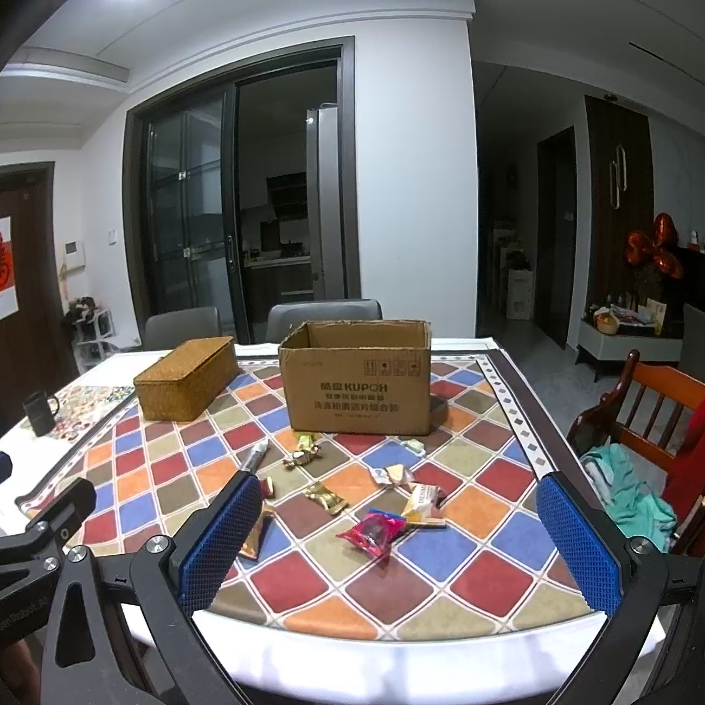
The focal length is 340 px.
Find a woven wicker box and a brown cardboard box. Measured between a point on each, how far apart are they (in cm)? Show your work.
Woven wicker box: at (181, 385), depth ≈ 54.4 cm
Brown cardboard box: at (350, 375), depth ≈ 48.9 cm
Offset across the image ≈ 34.5 cm
Depth offset = 54.4 - 48.9 = 5.5 cm
Straight-line distance = √(offset across the image² + depth offset²) = √(34.5² + 5.5²) = 34.9 cm
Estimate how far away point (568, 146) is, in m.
2.248
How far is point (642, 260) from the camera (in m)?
2.026
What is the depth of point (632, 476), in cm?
57.0
